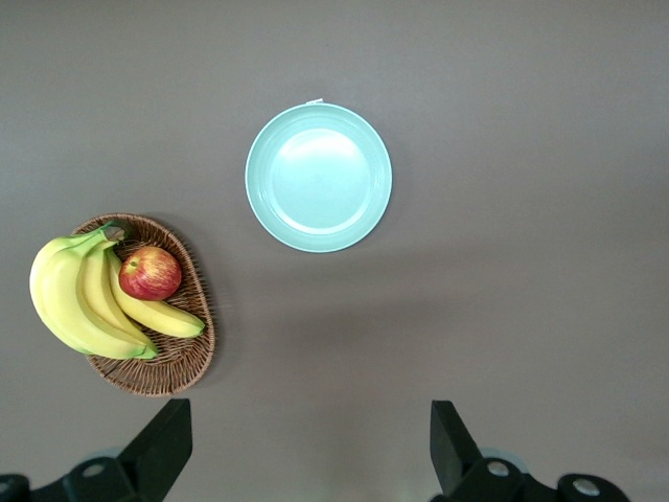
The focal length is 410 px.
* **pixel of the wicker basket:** (162, 361)
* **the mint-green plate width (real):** 19.9cm.
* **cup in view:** No.
